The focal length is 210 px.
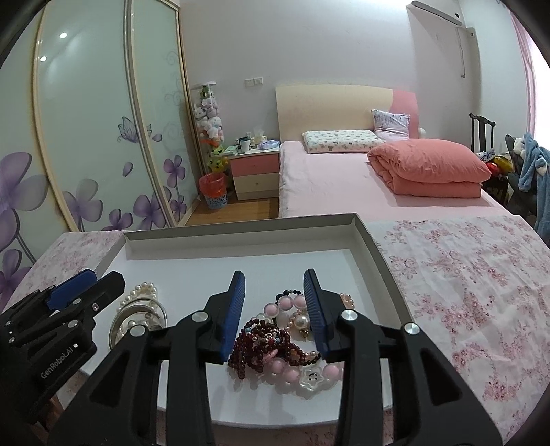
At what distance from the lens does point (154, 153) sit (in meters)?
1.326

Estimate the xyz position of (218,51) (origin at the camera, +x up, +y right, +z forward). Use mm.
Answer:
(1682, -551, 1516)

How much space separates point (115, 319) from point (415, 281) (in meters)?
0.315

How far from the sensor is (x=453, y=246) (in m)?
0.208

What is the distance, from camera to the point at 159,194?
4.656 ft

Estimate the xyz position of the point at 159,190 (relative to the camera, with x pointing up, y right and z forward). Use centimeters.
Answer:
(24.4, -86.2, 140.7)

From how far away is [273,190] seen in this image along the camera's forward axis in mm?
1927

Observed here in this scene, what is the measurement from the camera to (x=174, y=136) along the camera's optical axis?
1.594 metres

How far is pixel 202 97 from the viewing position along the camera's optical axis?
1.640m

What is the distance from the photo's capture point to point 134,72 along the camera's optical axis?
0.918m

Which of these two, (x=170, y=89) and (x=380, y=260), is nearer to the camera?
(x=380, y=260)

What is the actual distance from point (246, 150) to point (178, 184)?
0.676 metres

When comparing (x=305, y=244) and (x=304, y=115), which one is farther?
(x=304, y=115)

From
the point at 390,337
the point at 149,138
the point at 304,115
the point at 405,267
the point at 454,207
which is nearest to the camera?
the point at 390,337

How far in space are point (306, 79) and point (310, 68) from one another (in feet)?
0.443

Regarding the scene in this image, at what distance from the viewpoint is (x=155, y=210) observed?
139.7 cm

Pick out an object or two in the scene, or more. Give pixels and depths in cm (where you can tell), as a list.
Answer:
- pearl earring (303, 323): 15.7 cm
- dark red bead bracelet (261, 343)
- floral tablecloth (464, 292)
- star charm (311, 379): 11.7 cm
- shallow white tray (241, 225): 25.2 cm

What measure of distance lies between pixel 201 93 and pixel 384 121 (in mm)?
1728
